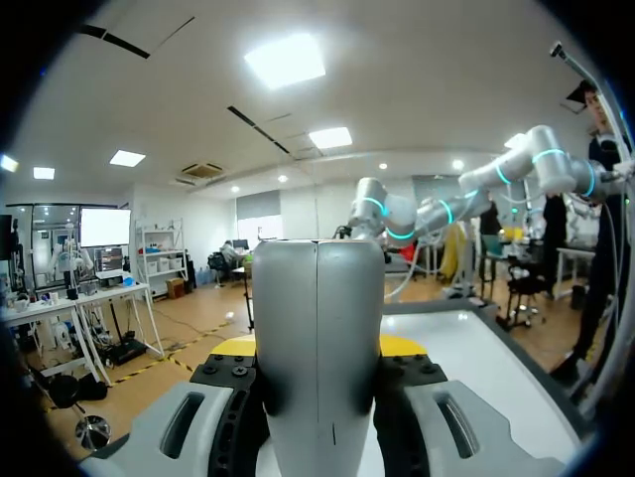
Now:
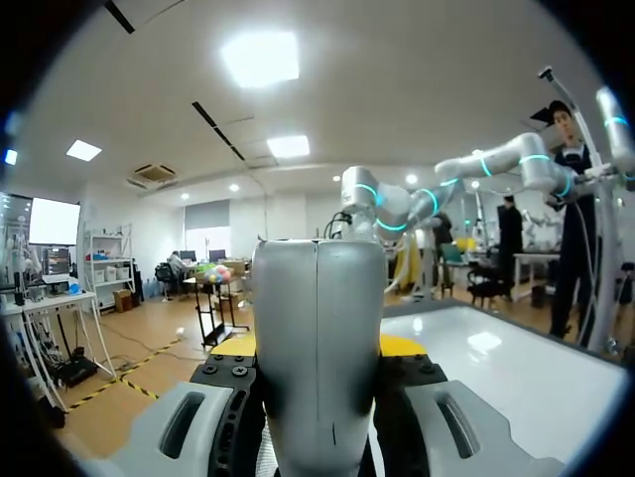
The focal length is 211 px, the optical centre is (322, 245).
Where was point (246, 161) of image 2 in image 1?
[291, 154]
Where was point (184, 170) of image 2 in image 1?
[230, 166]
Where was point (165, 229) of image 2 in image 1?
[217, 220]
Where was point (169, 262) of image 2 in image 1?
[221, 251]
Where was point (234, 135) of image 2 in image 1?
[275, 131]
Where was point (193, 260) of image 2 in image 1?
[246, 249]
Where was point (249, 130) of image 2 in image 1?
[289, 126]
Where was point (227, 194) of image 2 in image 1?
[276, 185]
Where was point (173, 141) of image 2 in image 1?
[215, 142]
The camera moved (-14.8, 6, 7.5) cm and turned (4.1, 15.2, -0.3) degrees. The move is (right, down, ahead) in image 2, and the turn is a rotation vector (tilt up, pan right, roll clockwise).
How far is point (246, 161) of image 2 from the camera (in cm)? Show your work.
Match in image 1: (291, 154)
Lens distortion: too large to triangulate
Estimated depth ≈ 340.9 cm
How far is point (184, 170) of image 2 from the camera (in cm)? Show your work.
Match in image 1: (230, 166)
Lens distortion: too large to triangulate
Estimated depth ≈ 316.4 cm
